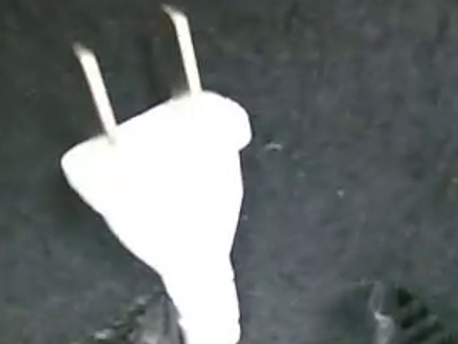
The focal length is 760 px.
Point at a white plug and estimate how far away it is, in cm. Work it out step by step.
Location: (161, 173)
Opposite edges: (110, 224), (250, 136)
Span in pixels = √((250 − 110)² + (224 − 136)²) = 165 px
Physical span ≈ 2.4 cm
Depth = focal length × physical span / span in pixels = 760 × 2.4 / 165 = 11.1 cm
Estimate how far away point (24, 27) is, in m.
0.107
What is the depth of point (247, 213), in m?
0.120
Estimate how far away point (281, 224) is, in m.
0.120
